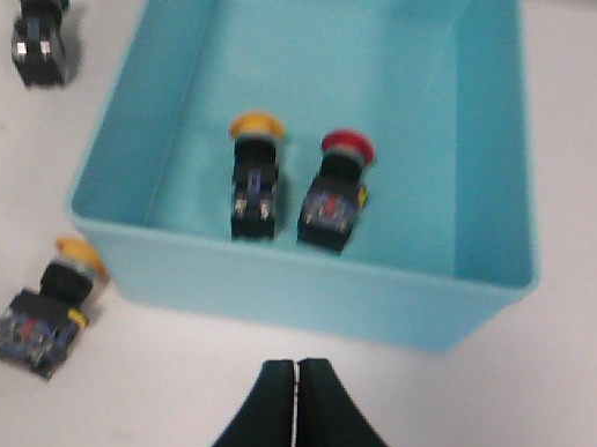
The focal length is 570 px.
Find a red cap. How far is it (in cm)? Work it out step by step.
Position in the image: (341, 138)
Edge pixels: (325, 136), (374, 152)
Size in the image = sqrt((374 - 325)**2 + (152 - 136)**2) = 52 px
True size ~ 3.8 cm
Distance from the camera = focal length * true size / size in the image = 570 * 3.8 / 52 = 41.7 cm
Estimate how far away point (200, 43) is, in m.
0.484
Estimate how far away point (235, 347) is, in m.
0.366
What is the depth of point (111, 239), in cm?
28.7
